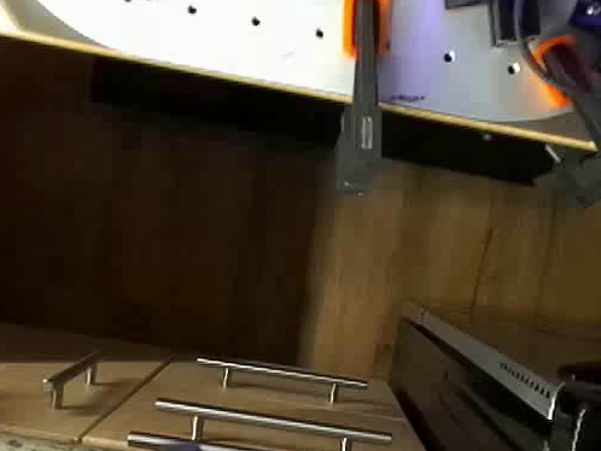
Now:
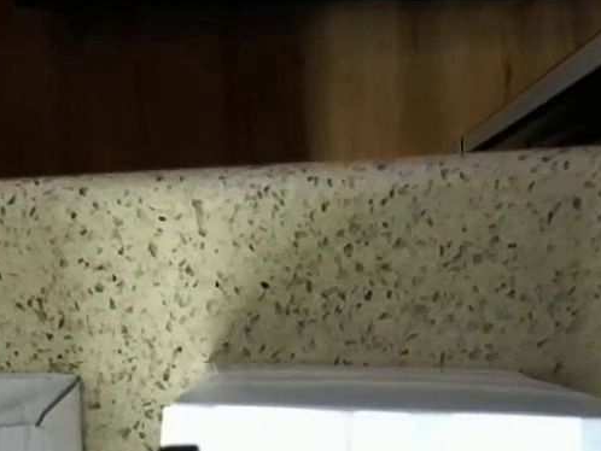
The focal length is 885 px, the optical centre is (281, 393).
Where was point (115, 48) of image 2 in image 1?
[166, 144]
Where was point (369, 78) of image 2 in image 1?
[373, 215]
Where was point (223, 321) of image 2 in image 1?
out of view
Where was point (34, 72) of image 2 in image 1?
[94, 150]
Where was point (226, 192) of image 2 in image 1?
out of view
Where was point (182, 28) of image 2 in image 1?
[226, 139]
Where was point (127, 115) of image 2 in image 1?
[164, 201]
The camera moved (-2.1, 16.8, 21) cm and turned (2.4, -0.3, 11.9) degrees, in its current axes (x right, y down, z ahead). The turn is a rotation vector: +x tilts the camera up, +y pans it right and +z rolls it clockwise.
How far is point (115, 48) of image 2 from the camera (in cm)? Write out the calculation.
In image 1: (166, 144)
Lens distortion: small
With the camera's turn undone = (166, 144) rotated by (-2.4, 0.3, -11.9) degrees = (127, 212)
Disparity in y = 212 - 48 = 164 px
Pixels from centre = 212 - 393 = -181 px
Depth = (focal length * move down - pixels from centre * move ahead) / disparity = (885 * 16.8 - (-181) * 21) / 164 = (14868 - (-3801)) / 164 = 18669 / 164 = 113.8 cm
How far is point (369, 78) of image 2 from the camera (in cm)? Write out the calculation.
In image 1: (373, 215)
Lens distortion: small
With the camera's turn undone = (373, 215) rotated by (-2.4, 0.3, -11.9) degrees = (342, 237)
Disparity in y = 237 - 78 = 159 px
Pixels from centre = 237 - 393 = -156 px
Depth = (focal length * move down - pixels from centre * move ahead) / disparity = (885 * 16.8 - (-156) * 21) / 159 = (14868 - (-3276)) / 159 = 18144 / 159 = 114.1 cm
